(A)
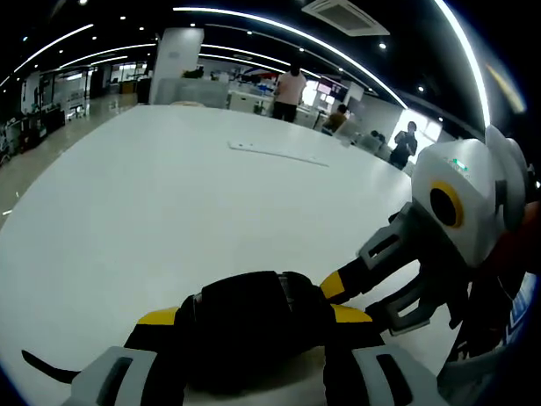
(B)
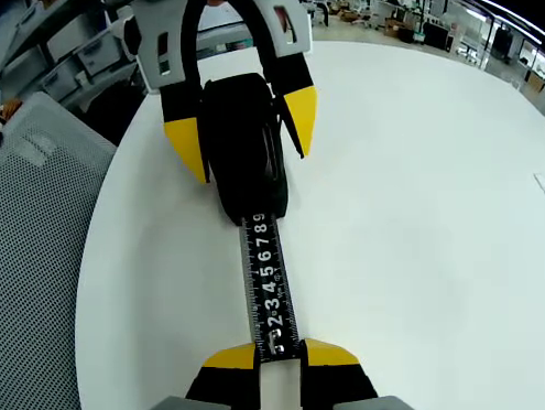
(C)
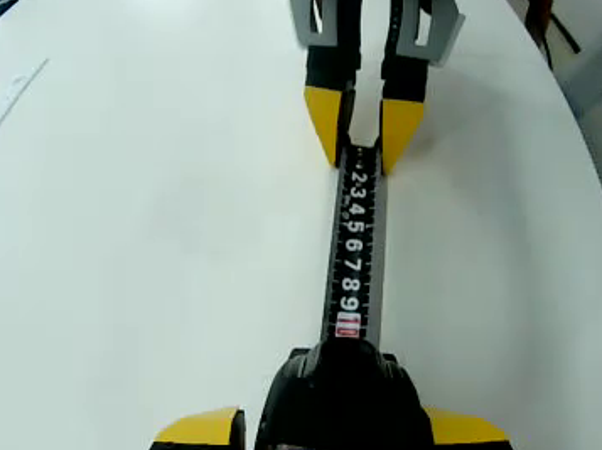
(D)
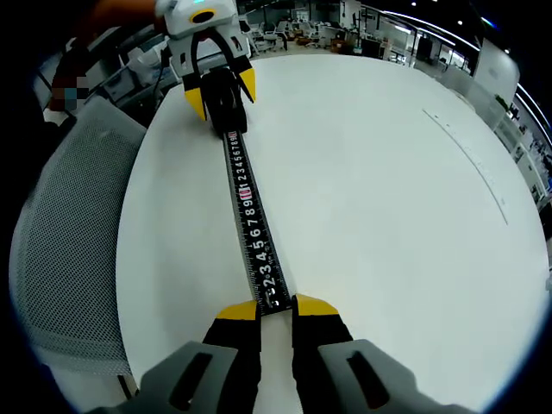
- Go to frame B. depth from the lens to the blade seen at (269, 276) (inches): 5.2
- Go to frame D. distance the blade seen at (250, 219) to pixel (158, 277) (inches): 4.3
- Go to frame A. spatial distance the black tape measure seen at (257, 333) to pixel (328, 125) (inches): 123.7
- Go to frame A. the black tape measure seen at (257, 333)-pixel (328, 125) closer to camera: black tape measure seen at (257, 333)
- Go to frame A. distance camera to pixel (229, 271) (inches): 6.7
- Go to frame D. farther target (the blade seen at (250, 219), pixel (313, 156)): pixel (313, 156)
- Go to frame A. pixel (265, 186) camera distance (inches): 12.7
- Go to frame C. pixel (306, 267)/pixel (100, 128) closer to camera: pixel (306, 267)
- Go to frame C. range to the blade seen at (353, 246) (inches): 6.9
